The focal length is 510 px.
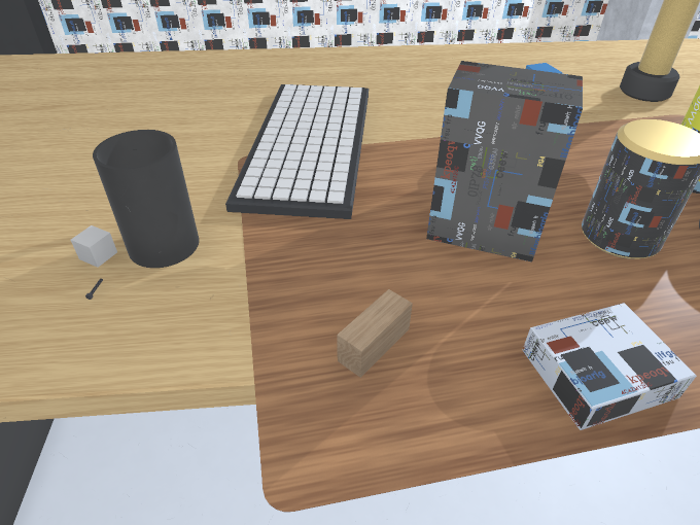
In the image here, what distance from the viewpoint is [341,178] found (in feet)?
1.804

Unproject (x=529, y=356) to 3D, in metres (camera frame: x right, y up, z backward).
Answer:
(0.137, -0.072, -0.392)

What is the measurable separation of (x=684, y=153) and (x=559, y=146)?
4.22 inches

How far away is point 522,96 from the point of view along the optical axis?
1.273ft

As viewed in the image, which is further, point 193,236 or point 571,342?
point 193,236

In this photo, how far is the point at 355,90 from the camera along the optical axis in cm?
72.1

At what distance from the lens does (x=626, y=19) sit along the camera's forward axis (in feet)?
7.347

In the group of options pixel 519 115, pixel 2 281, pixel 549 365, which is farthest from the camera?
pixel 2 281

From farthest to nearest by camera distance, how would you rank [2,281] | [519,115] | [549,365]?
[2,281] > [519,115] > [549,365]

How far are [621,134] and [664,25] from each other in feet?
1.243

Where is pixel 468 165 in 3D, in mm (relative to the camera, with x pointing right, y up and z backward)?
(102, 83, -434)

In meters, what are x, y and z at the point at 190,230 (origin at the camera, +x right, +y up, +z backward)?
(-0.147, 0.030, -0.470)

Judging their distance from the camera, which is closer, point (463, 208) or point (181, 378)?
point (181, 378)

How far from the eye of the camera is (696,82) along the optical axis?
0.793m

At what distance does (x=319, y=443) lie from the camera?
342mm

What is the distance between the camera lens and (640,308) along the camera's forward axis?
0.436 metres

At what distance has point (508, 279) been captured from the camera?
0.460 metres

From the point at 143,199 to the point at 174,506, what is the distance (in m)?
1.006

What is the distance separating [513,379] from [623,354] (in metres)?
0.078

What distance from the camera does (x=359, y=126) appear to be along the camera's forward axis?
646 mm

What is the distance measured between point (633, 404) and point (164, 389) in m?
0.329

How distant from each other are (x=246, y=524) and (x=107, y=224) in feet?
2.934
